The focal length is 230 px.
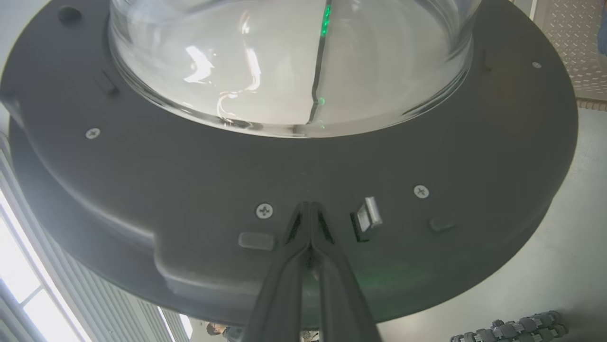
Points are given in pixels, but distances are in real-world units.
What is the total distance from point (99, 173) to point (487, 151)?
0.681 ft

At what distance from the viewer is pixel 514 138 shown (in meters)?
0.135

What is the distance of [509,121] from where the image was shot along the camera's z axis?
14.0 centimetres

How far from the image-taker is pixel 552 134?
0.137 metres

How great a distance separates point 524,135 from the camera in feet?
0.445

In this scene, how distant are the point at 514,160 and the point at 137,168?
203 mm

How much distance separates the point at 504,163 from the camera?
0.424ft

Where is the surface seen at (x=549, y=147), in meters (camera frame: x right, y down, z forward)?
(0.148, -0.013, 0.134)

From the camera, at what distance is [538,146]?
13.4cm

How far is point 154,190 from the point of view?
110 millimetres

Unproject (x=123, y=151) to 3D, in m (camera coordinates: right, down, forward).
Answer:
(-0.090, -0.009, 0.116)

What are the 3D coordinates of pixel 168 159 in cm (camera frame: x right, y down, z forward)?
(-6.7, -0.5, 11.6)

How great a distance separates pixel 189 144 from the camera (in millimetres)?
123

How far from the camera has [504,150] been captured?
0.132 meters
